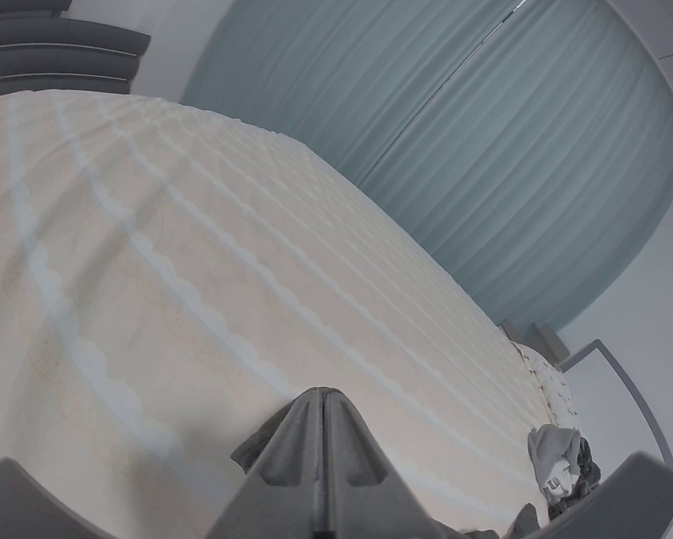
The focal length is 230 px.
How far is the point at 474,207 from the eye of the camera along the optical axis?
1180mm

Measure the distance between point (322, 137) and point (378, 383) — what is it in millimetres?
1412

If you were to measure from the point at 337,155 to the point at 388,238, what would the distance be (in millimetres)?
870

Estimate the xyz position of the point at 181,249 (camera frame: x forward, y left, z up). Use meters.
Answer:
(0.163, 0.126, 0.017)

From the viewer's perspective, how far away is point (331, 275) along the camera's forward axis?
0.960 ft

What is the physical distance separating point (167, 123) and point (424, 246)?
1.334 metres

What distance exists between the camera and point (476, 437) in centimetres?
24.4

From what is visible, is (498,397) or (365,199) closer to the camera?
(498,397)

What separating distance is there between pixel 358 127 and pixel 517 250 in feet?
3.883

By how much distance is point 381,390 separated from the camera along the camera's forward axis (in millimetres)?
202

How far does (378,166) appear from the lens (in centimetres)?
125.1

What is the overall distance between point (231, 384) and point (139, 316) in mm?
71

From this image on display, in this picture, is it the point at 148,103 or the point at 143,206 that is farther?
the point at 148,103

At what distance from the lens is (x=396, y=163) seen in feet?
4.006

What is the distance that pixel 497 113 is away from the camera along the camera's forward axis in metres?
0.959

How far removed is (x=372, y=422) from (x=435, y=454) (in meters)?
0.094

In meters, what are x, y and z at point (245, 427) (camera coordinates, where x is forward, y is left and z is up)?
(0.107, 0.051, -0.090)

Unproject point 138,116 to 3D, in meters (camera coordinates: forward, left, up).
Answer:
(0.253, 0.321, 0.260)

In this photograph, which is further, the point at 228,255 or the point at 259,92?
the point at 259,92

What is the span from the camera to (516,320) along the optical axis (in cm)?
131.5

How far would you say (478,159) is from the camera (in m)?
1.084

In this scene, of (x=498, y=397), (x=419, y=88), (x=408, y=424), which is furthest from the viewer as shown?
(x=419, y=88)

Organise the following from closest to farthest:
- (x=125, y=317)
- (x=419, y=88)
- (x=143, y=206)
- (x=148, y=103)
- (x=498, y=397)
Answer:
(x=125, y=317) → (x=143, y=206) → (x=148, y=103) → (x=498, y=397) → (x=419, y=88)
